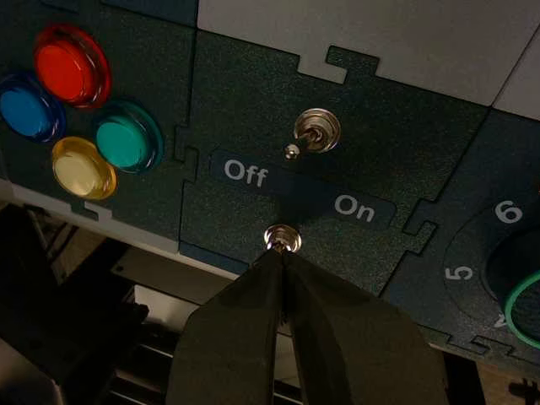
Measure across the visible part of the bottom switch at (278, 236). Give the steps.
Physical size ~ 1.7 cm
Endpoints: (263, 235), (301, 239)
Size in the image = sqrt((301 - 263)**2 + (239 - 235)**2) = 38 px
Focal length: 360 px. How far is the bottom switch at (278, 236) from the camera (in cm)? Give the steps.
Depth = focal length * physical size / size in the image = 360 * 1.7 / 38 = 16.1 cm
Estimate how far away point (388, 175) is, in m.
0.13
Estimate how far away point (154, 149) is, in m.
0.15
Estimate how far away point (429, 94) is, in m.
0.12
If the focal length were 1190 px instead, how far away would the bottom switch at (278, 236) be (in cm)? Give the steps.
Depth = focal length * physical size / size in the image = 1190 * 1.7 / 38 = 53.2 cm
